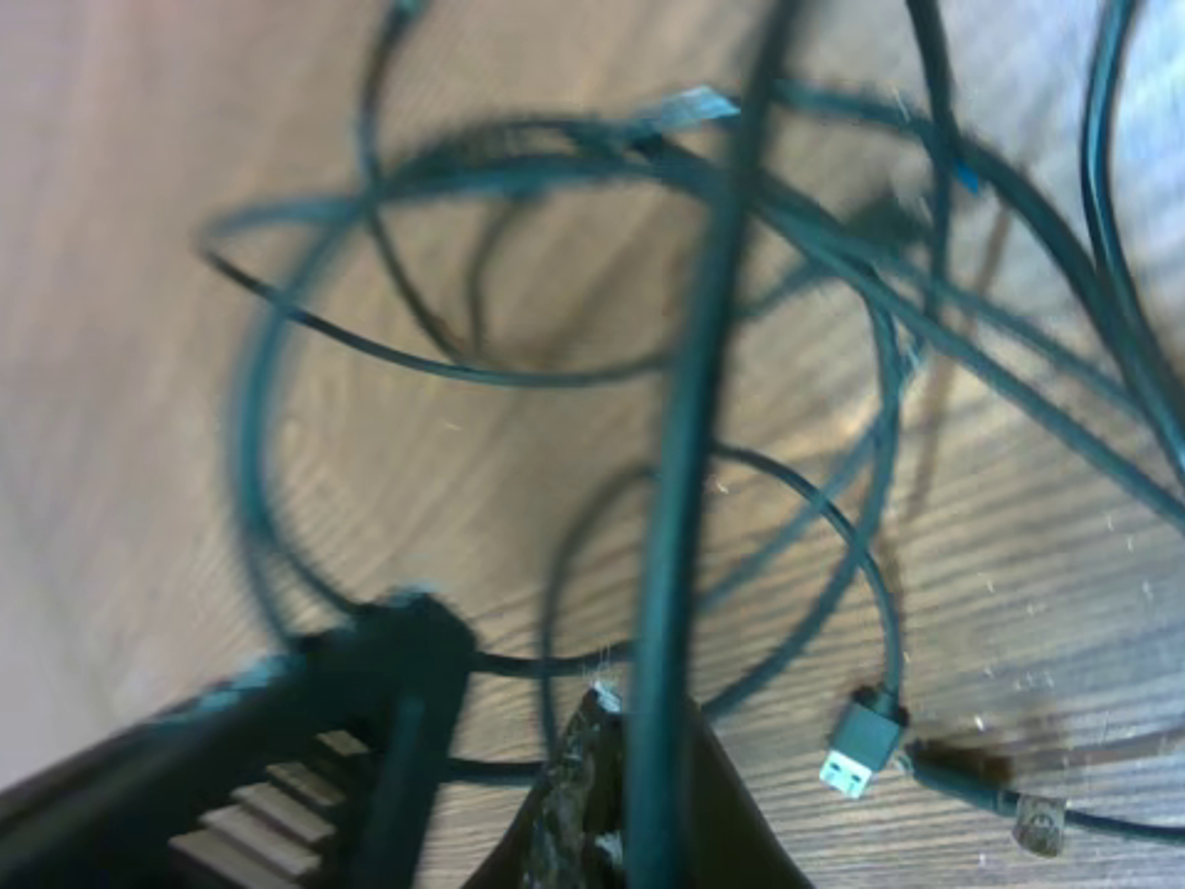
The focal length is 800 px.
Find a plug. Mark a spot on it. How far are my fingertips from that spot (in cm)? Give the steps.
Where the fingertips would meet: at (652, 734), depth ≈ 9.5 cm
Plug: at (872, 724), depth ≈ 21.2 cm
Forward = object depth − fingertip depth = 21.2 − 9.5 = 11.7 cm
Right of the fingertips ≈ 5.8 cm
Down from the fingertips ≈ 4.1 cm
Straight-line distance = √(forward² + right² + down²) = √(11.7² + 5.8² + 4.1²) = 13.7 cm
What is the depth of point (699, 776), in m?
0.071
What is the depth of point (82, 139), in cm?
43.6
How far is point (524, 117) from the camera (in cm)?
24.0
